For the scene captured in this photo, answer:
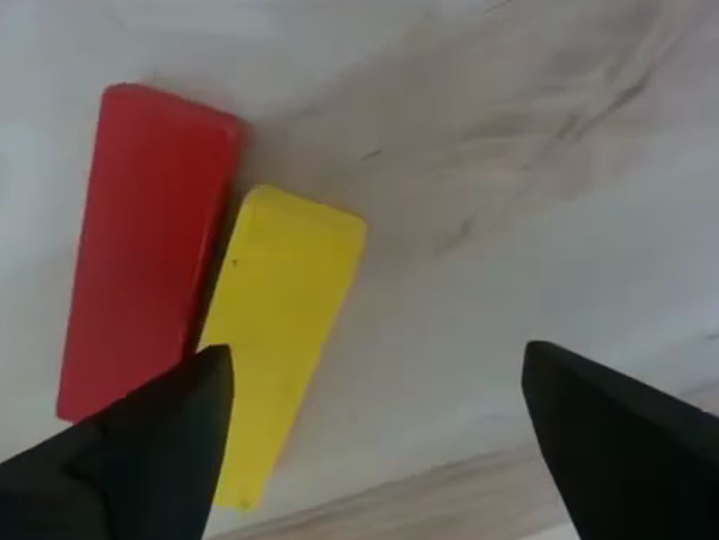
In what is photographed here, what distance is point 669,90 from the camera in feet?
0.372

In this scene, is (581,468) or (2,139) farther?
(2,139)

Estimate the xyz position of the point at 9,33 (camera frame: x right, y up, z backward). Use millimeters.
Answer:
(-70, 47, -107)

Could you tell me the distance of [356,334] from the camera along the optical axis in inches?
5.24

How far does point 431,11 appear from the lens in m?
0.107

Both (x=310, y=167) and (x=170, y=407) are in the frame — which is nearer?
(x=170, y=407)

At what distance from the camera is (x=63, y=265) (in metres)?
0.126

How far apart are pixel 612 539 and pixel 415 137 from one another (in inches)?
3.08

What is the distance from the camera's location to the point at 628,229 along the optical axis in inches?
4.88

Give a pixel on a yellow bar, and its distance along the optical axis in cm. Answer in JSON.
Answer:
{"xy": [277, 326], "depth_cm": 11.5}

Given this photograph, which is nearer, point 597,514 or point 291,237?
point 597,514

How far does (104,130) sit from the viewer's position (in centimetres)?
10.2

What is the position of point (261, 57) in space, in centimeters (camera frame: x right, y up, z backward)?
(-2.0, 4.2, -11.0)

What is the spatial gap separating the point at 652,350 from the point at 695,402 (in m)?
0.020

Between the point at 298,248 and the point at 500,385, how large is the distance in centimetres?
6.3

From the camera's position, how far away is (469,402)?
5.52 inches

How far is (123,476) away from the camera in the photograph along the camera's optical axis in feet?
0.201

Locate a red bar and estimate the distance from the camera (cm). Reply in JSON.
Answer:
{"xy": [144, 250], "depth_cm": 10.9}

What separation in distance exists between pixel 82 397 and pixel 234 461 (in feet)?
0.122
